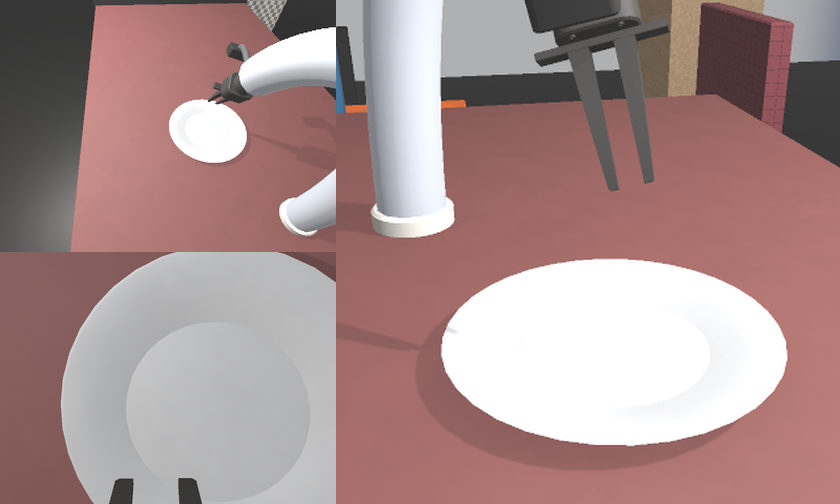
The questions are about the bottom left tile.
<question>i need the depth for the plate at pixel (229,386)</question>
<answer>roughly 0.246 meters</answer>
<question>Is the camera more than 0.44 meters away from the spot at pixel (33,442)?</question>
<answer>no</answer>
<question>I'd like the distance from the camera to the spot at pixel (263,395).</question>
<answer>roughly 0.240 meters</answer>
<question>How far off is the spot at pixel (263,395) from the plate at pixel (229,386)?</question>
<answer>roughly 0.027 meters</answer>
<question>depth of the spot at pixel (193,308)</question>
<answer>roughly 0.242 meters</answer>
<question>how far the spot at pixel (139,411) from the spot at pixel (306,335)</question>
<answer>roughly 0.146 meters</answer>
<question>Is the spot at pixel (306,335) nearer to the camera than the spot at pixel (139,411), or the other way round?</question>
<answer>the spot at pixel (306,335)</answer>
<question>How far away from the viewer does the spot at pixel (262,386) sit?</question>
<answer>roughly 0.240 meters</answer>
